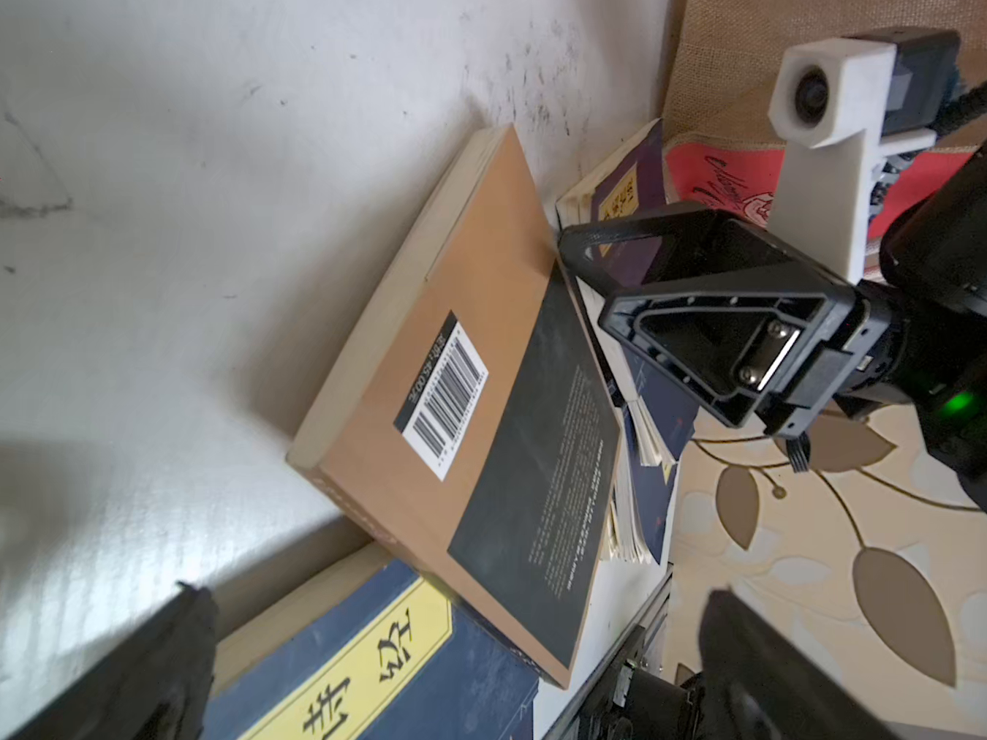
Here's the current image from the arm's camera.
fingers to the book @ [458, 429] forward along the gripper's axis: 7.0 cm
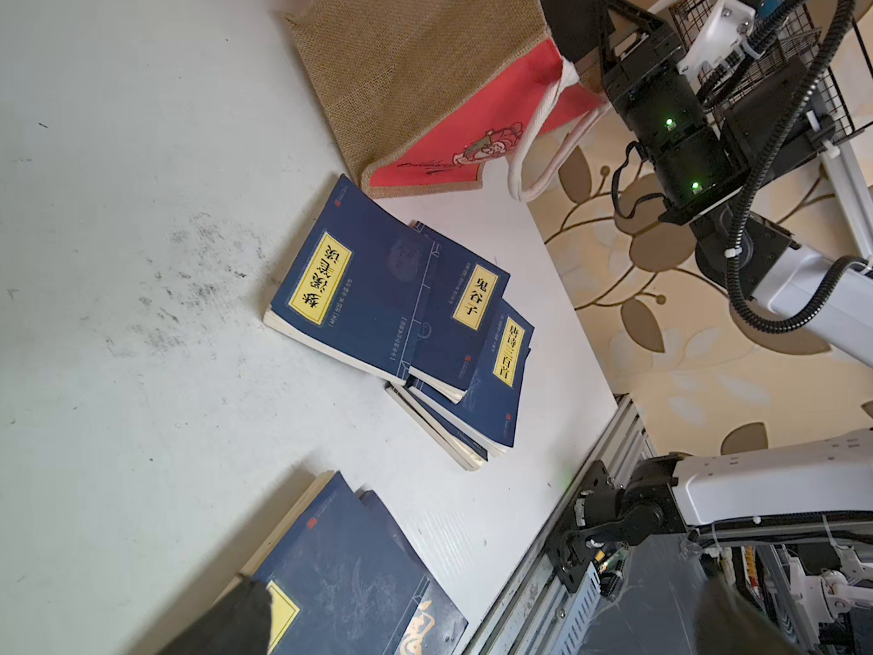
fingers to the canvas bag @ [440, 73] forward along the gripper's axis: 39.2 cm
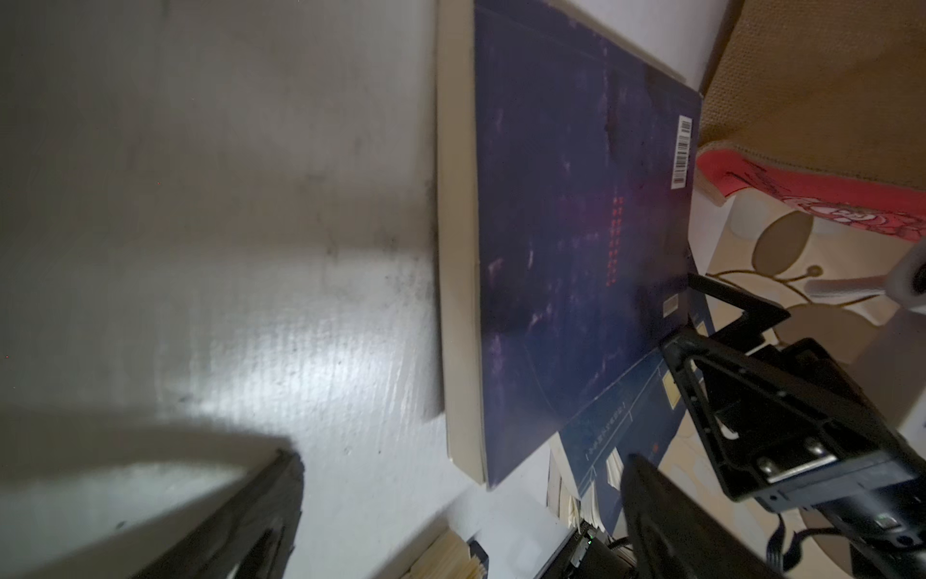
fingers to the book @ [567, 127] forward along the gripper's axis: 6.2 cm
